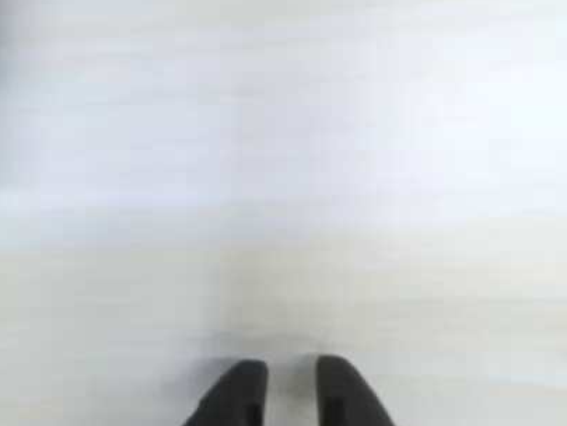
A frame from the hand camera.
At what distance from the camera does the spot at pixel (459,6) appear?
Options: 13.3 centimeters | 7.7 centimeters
13.3 centimeters
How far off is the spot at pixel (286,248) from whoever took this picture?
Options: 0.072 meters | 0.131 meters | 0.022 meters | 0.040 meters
0.131 meters
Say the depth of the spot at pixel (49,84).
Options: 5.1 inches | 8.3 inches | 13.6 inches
5.1 inches
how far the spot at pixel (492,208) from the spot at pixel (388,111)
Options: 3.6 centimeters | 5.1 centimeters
3.6 centimeters
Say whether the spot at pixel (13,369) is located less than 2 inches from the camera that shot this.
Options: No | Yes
No
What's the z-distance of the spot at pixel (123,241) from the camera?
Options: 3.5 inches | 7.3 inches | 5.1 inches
5.1 inches
